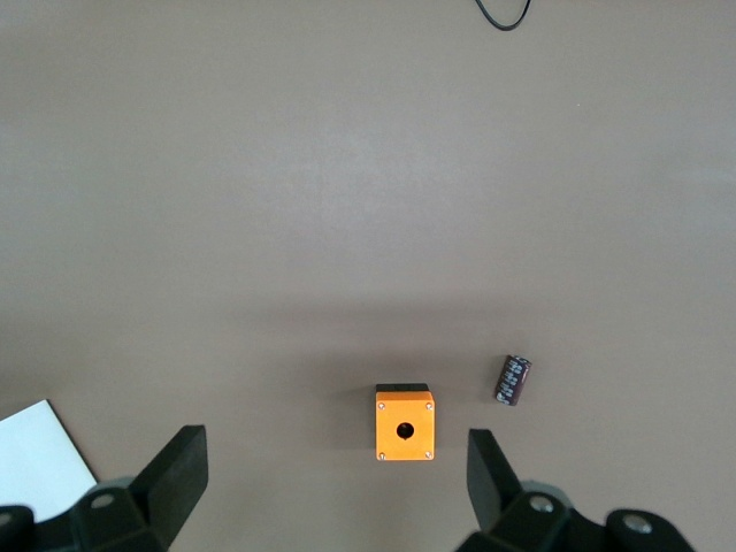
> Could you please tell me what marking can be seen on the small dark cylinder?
Small white printed text
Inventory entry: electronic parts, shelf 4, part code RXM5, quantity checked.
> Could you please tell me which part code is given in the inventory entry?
The part code given is RXM5.
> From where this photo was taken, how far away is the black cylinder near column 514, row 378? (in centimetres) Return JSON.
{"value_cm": 58.4}
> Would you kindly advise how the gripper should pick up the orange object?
Grip it gently by opposite sides
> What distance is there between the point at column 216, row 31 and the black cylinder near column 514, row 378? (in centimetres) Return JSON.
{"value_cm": 58.7}
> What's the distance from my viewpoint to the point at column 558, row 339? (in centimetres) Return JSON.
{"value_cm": 60.2}
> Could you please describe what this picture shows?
A robot gripper's two black fingers are seen above a plain grey-beige surface holding an orange box with a round hole, a small dark cylinder, part of a white flat object and a bit of dark cable.
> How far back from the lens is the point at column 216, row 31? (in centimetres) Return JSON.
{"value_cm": 55.7}
